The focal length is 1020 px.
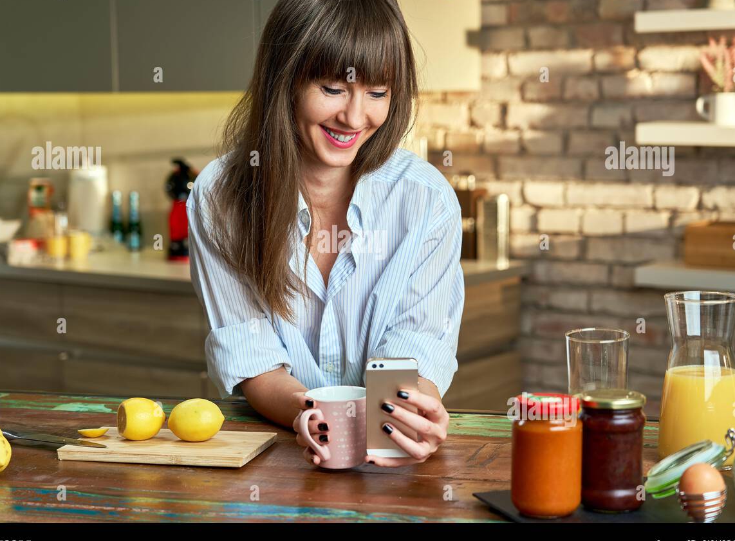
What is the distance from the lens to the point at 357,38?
4.94ft

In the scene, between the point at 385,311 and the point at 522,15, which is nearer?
the point at 385,311

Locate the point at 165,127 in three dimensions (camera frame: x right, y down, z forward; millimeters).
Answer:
(-763, -539, 3828)

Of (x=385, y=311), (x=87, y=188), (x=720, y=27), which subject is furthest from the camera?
(x=87, y=188)

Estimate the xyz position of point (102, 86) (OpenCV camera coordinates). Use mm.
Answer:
(-920, -638, 3513)

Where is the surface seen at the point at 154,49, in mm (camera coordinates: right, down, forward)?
(-711, -735, 3382)

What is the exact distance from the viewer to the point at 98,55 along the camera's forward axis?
11.5 ft

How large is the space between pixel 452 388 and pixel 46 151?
211cm

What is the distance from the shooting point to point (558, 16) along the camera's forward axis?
10.4 ft

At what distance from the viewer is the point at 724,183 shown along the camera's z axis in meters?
2.96

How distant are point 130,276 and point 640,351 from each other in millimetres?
1601

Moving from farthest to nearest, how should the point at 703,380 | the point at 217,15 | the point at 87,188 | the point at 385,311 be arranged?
the point at 87,188 > the point at 217,15 > the point at 385,311 > the point at 703,380

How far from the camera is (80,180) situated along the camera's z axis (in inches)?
152

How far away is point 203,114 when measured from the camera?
12.2 ft

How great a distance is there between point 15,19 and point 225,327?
2.46 metres

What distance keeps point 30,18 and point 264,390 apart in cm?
255

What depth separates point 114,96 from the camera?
3.94 metres

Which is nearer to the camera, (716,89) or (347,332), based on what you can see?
(347,332)

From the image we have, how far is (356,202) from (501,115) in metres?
1.73

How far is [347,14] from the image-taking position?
152cm

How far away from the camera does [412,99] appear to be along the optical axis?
1666 mm

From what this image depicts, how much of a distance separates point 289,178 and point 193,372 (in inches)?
64.5

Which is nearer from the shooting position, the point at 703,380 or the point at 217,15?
the point at 703,380
